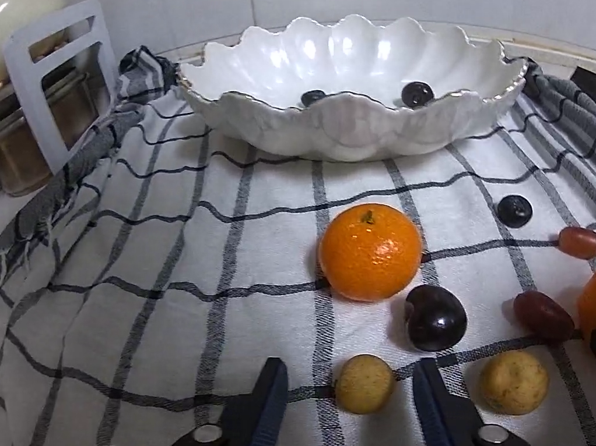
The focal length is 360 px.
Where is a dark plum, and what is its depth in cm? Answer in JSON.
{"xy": [435, 325], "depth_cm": 14.0}
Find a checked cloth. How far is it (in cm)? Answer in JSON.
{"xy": [121, 317], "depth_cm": 16.7}
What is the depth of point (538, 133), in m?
0.265
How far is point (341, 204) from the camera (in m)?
0.220
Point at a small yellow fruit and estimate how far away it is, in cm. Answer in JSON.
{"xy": [365, 383], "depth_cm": 12.9}
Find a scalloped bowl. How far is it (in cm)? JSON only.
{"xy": [354, 136], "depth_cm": 19.3}
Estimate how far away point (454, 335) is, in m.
0.142
